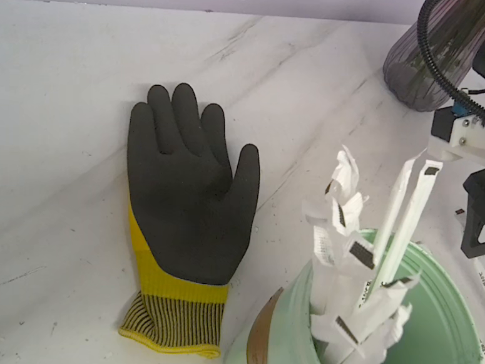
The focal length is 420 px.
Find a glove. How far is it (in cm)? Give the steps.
Pixel: (193, 205)
Opposite edges: (185, 352), (195, 101)
Size in pixels = √((195 − 185)² + (352 − 101)²) = 251 px
Physical size ≈ 22.1 cm
Depth = focal length × physical size ÷ size in pixels = 420 × 22.1 ÷ 251 = 37.0 cm
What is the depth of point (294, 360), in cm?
20.8
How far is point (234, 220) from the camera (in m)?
0.362
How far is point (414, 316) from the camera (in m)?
0.266
